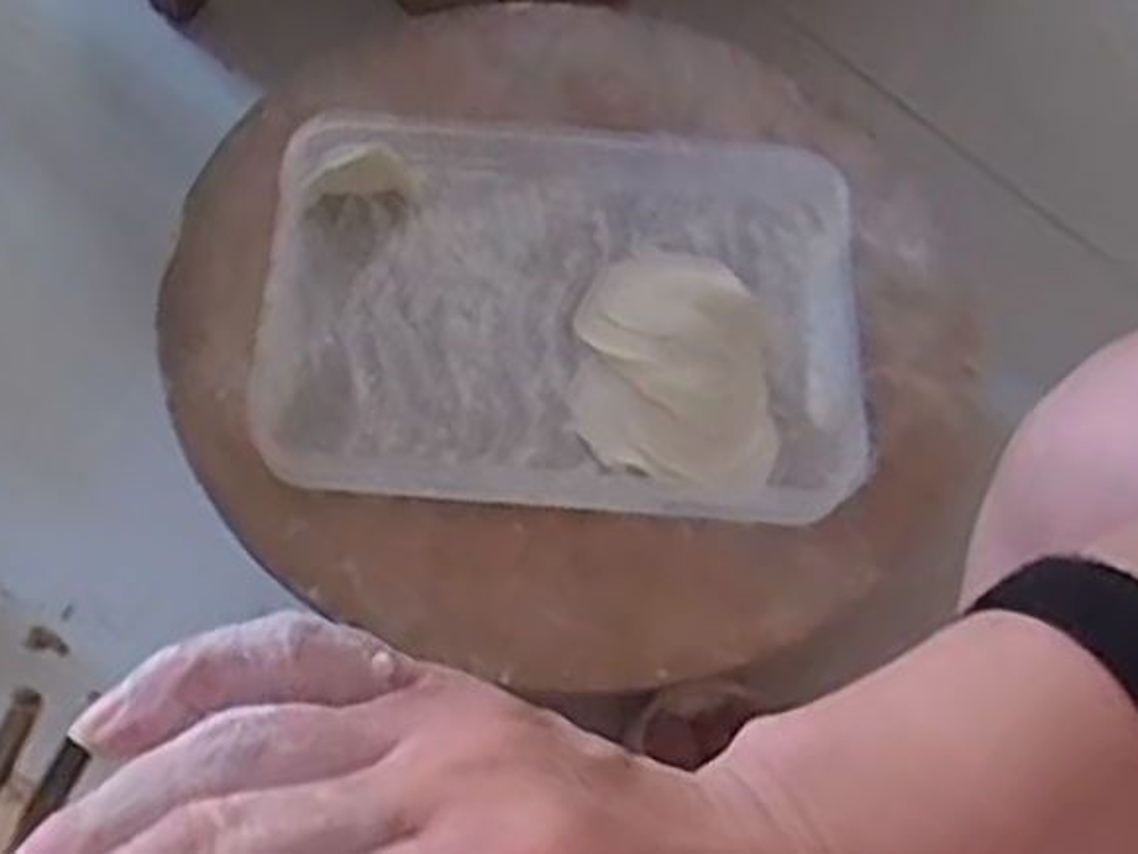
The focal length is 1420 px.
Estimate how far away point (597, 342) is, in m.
0.68
